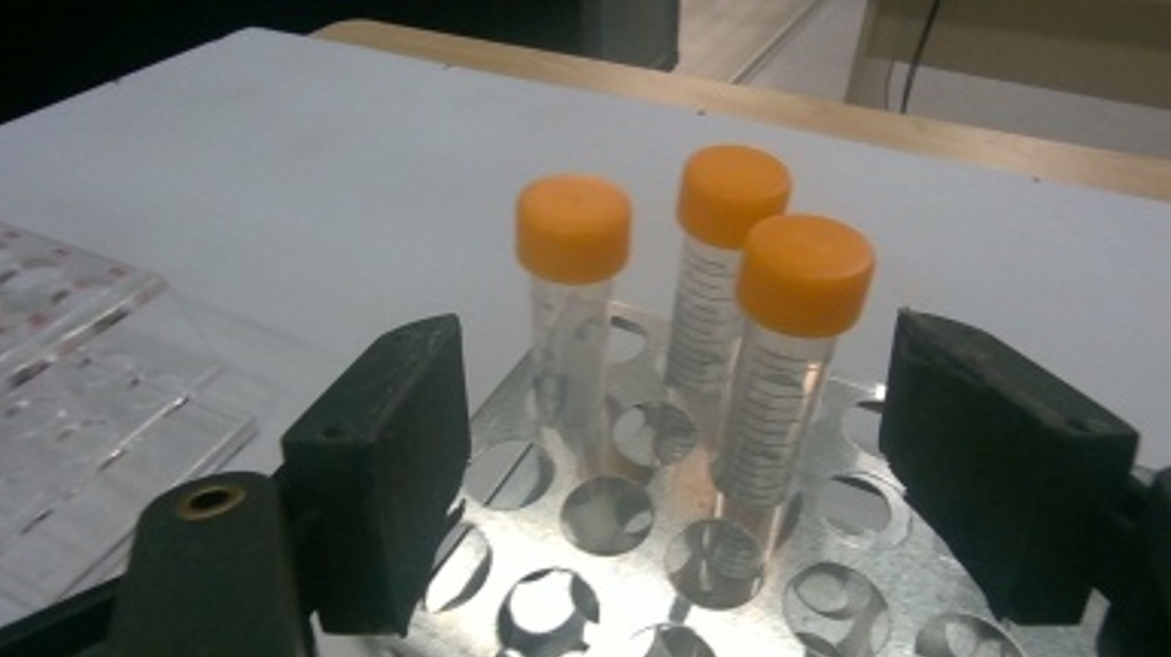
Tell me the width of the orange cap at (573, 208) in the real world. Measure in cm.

1.9 cm.

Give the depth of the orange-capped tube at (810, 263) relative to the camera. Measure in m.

0.102 m.

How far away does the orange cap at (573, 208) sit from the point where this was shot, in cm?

11.5 cm.

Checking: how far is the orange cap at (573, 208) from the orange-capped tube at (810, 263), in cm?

4.2 cm.

